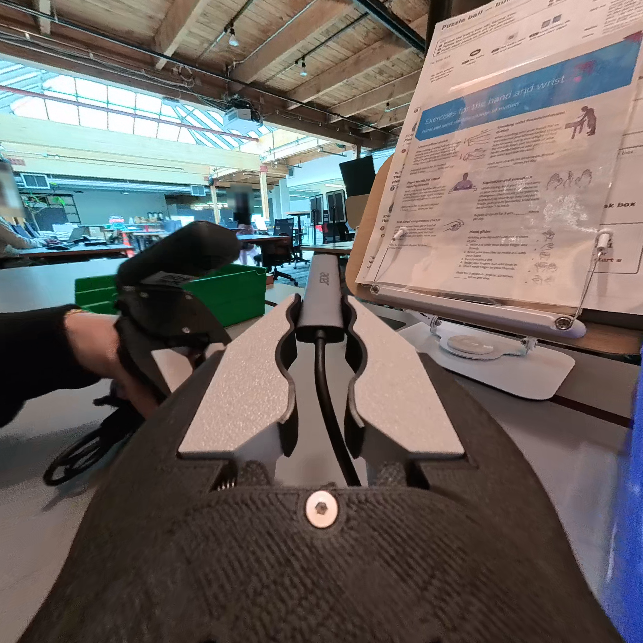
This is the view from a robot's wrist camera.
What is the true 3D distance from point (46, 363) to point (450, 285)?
393 millimetres
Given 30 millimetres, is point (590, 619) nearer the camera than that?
no
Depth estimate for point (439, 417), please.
71 millimetres
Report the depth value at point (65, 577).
45 millimetres
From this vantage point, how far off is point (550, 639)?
37 millimetres
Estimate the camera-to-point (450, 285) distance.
304 millimetres
